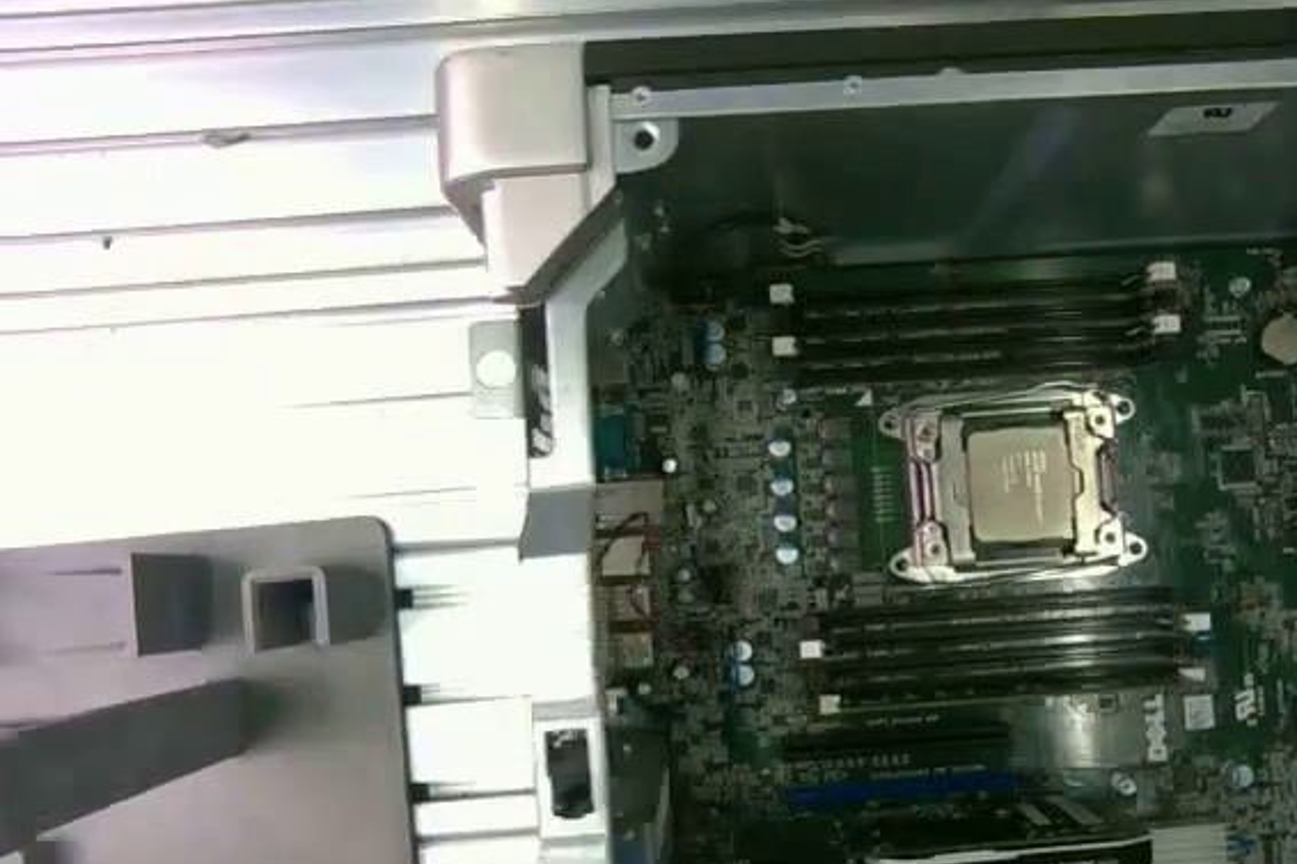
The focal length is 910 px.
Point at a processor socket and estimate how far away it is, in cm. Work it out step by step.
Position in the image: (1011, 470)
Opposite edges: (909, 493), (1112, 476)
Apparent size = sqrt((1112 - 909)^2 + (493 - 476)^2) = 204 px
Real size: about 8.1 cm
Depth = focal length * real size / apparent size = 910 * 8.1 / 204 = 36.1 cm
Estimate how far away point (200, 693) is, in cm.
33.6
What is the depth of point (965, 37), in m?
0.215
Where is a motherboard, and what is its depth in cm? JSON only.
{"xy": [979, 555], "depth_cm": 35.3}
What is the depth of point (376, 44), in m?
0.377
